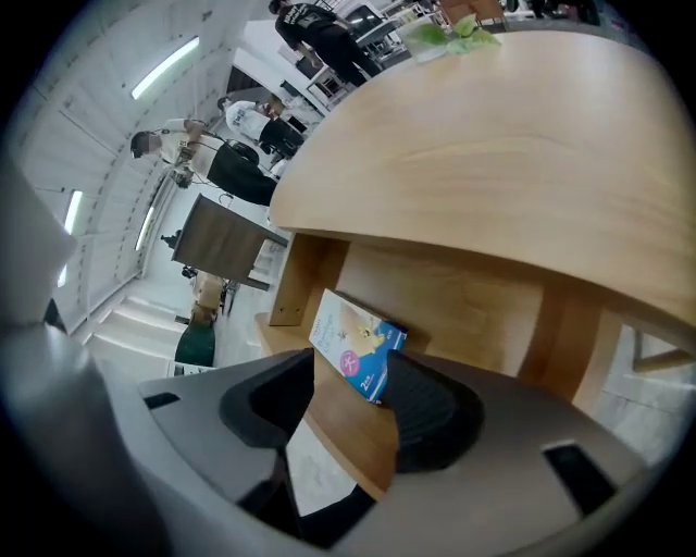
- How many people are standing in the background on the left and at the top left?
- Three people
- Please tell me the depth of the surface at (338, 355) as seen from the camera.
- 185 millimeters
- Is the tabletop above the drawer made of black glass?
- No, it's light wood-coloured.
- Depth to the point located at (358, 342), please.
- 174 millimeters
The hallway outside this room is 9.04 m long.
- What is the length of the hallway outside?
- The hallway outside is 9.04 m long.
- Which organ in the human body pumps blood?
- The heart
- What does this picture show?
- A two-fingered gripper is at an open wooden drawer around a small, colourful box, with people standing in a large white room in the background.
